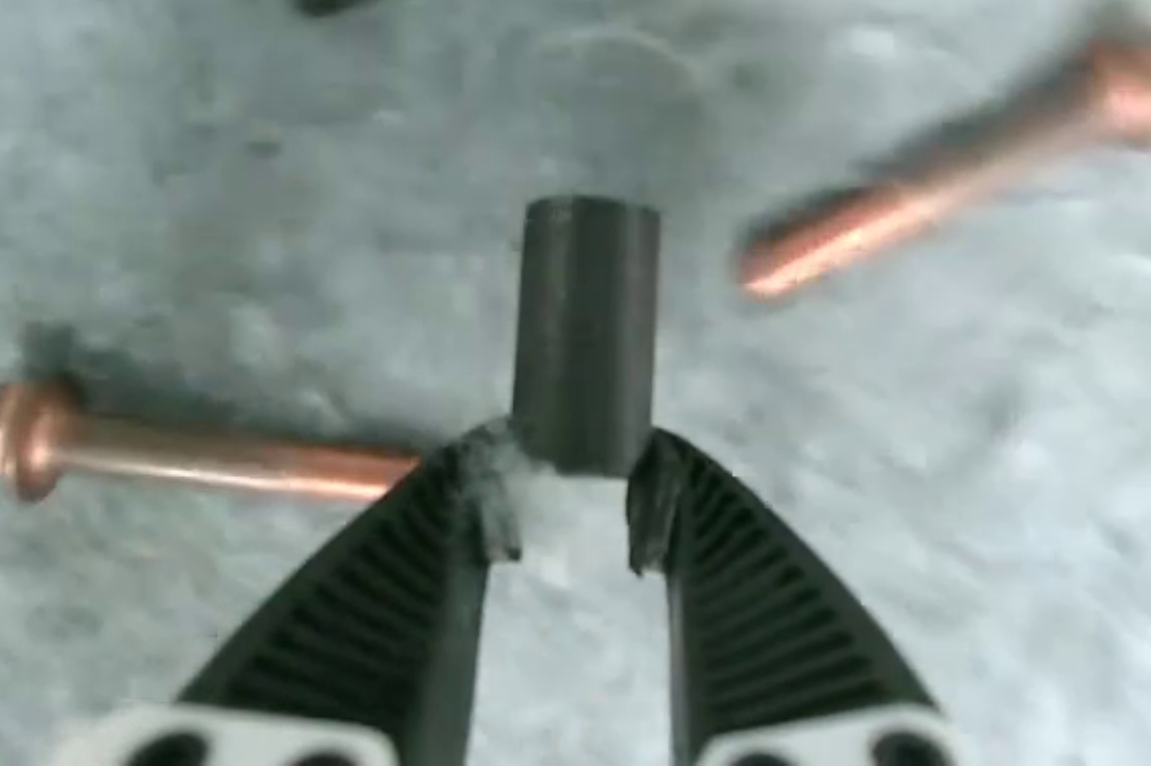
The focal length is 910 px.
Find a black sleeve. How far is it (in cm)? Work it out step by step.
Location: (584, 328)
Edges: (578, 476), (592, 198)
Size in the image = sqrt((592 - 578)^2 + (476 - 198)^2) = 278 px
Real size: about 3.4 cm
Depth = focal length * real size / size in the image = 910 * 3.4 / 278 = 11.1 cm
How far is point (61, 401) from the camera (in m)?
0.137
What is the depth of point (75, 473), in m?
0.143
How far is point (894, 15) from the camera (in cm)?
14.4
